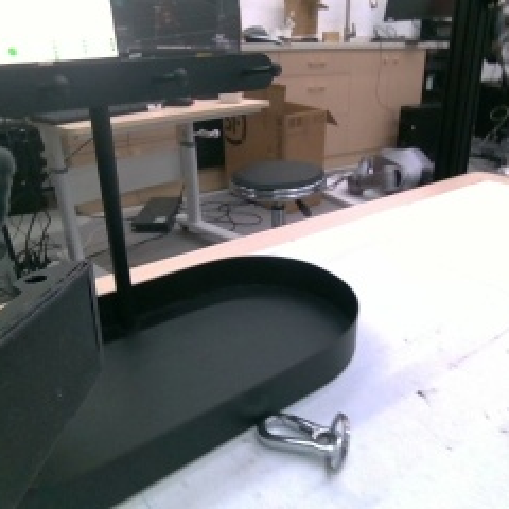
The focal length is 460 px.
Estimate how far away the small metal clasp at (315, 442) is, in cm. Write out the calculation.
Real span ≈ 4.9 cm
Endpoints: (259, 441), (348, 444)
Span in the image = √((348 - 259)² + (444 - 441)²) = 89 px
Distance = focal length · real span / span in the image = 460 · 4.9 / 89 = 25.3 cm
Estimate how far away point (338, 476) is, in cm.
23.7
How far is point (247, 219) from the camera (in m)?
2.467
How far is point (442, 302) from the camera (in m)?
0.394
